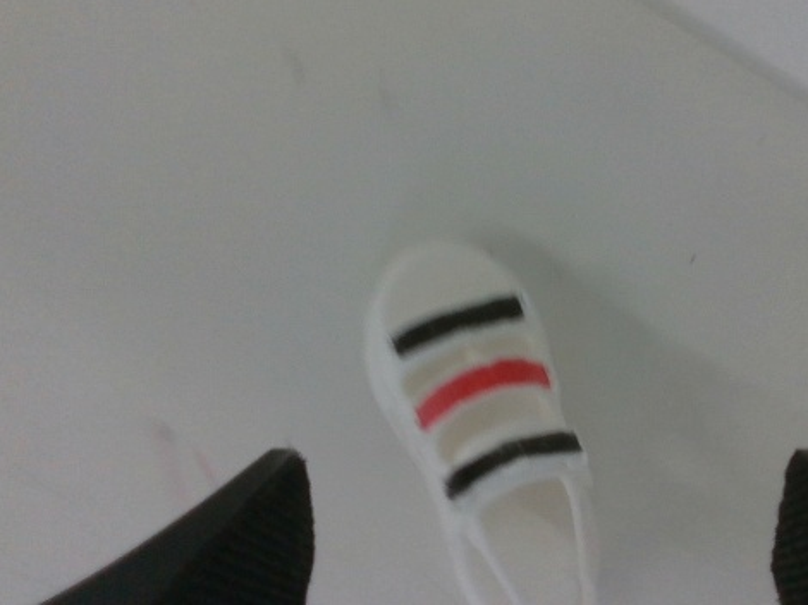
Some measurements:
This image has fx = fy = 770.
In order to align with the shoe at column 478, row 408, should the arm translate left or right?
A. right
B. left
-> B
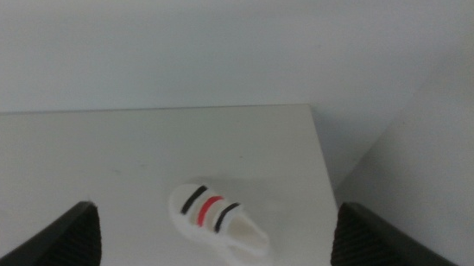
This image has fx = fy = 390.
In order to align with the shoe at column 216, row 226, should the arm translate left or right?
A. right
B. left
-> A
